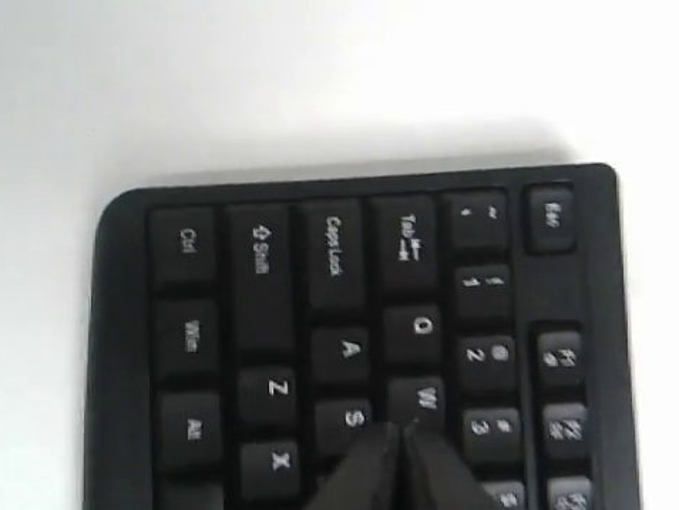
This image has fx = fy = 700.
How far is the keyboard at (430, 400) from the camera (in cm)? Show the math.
Real size ≈ 14.2 cm
Opposite edges: (86, 425), (630, 386)
Size in the image = sqrt((630 - 86)^2 + (425 - 386)^2) = 545 px
Depth = focal length * real size / size in the image = 700 * 14.2 / 545 = 18.2 cm
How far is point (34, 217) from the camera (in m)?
0.197
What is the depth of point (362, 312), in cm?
18.2
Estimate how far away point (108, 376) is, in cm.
18.3
